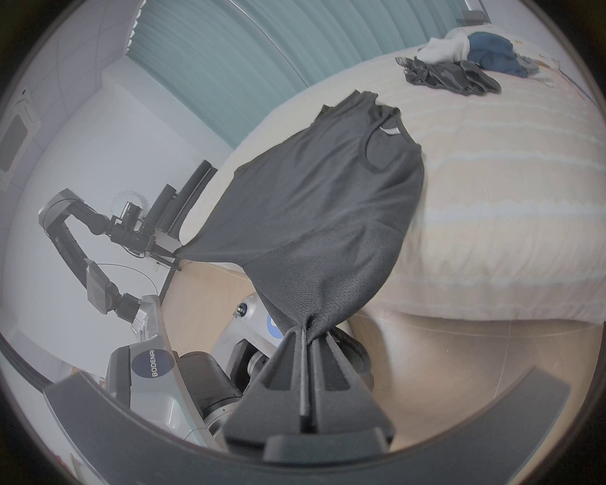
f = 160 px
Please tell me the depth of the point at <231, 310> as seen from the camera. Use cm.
Around 101.2 centimetres.
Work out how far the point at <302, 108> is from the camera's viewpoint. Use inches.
26.0 inches from the camera.
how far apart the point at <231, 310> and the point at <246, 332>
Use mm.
About 700 millimetres apart.
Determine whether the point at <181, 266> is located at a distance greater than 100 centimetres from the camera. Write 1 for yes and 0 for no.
1
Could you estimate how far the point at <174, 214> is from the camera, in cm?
191.8 centimetres, roughly.
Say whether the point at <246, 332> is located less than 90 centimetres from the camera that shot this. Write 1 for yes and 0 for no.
1
